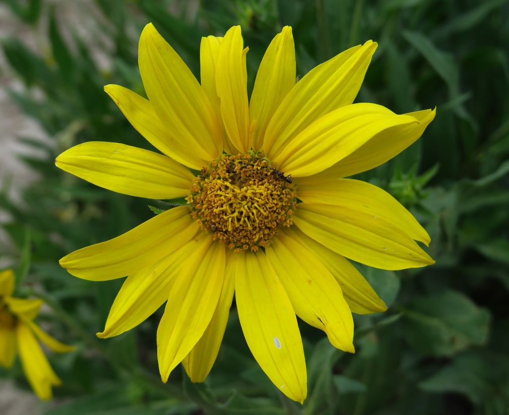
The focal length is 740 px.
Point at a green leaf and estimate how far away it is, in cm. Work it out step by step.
Position in the image: (445, 324)
Edges: (405, 325), (488, 322)
Size in pixels = √((488 − 405)² + (325 − 322)²) = 83 px
Physical size ≈ 2.6 cm
Depth = focal length × physical size / size in pixels = 740 × 2.6 / 83 = 23.2 cm
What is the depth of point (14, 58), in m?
0.306
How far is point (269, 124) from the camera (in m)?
0.169
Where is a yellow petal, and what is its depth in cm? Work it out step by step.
Position in the image: (270, 324)
Edges: (245, 254), (297, 401)
Size in pixels = √((297 − 245)² + (401 − 254)²) = 156 px
Physical size ≈ 3.5 cm
Depth = focal length × physical size / size in pixels = 740 × 3.5 / 156 = 16.6 cm
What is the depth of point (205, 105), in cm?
16.9
